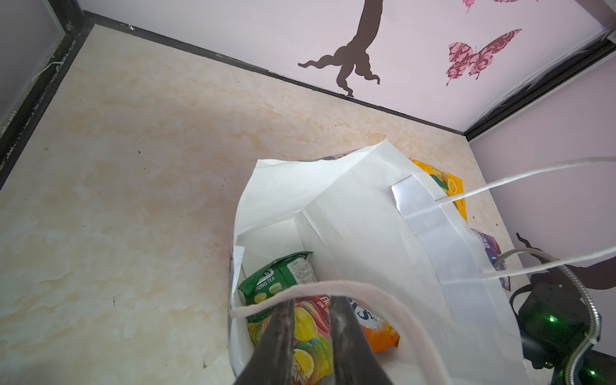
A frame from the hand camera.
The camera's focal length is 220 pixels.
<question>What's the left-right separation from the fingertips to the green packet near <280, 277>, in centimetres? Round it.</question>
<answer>left 4 cm</answer>
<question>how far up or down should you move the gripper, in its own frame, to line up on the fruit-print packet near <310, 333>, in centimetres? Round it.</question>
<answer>down 16 cm</answer>
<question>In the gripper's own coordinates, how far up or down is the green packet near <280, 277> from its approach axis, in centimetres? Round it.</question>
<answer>down 17 cm</answer>
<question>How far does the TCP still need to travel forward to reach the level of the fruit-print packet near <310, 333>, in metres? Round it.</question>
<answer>0.08 m</answer>
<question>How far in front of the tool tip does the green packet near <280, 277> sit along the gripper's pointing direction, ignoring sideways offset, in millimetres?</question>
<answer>165 mm</answer>
